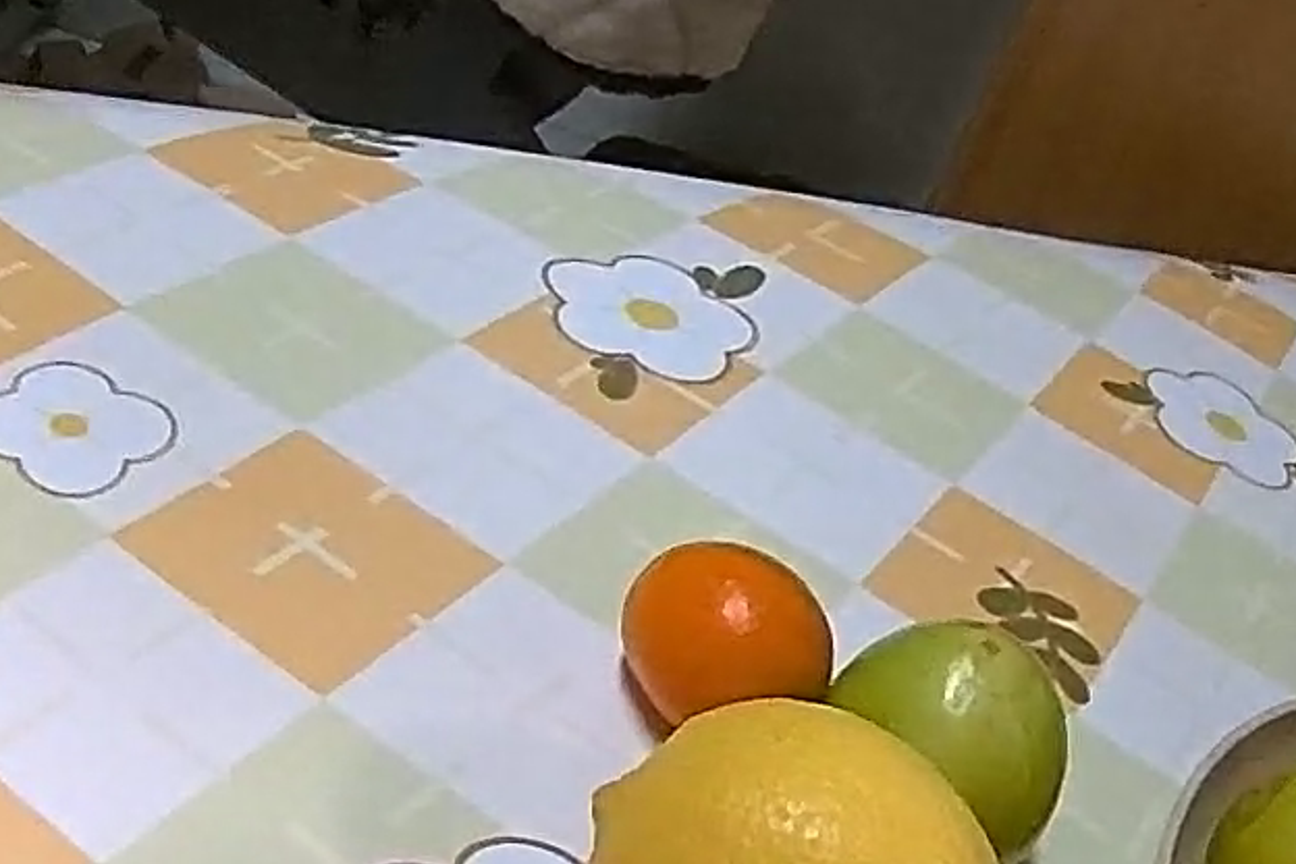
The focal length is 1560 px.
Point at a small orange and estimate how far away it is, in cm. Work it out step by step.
Pixel: (713, 624)
Edges: (621, 646), (819, 608)
Span in the image = sqrt((819 - 621)^2 + (646 - 608)^2) = 202 px
Physical span ≈ 3.6 cm
Depth = focal length * physical span / span in the image = 1560 * 3.6 / 202 = 27.8 cm
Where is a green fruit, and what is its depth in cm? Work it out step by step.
Pixel: (966, 698)
Edges: (889, 638), (1057, 796)
Span in the image = sqrt((1057 - 889)^2 + (796 - 638)^2) = 231 px
Physical span ≈ 4.0 cm
Depth = focal length * physical span / span in the image = 1560 * 4.0 / 231 = 27.0 cm
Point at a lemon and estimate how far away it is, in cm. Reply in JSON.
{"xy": [781, 858], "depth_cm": 21.2}
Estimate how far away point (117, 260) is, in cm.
34.0
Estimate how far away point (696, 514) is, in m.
0.340
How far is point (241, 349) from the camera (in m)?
0.330
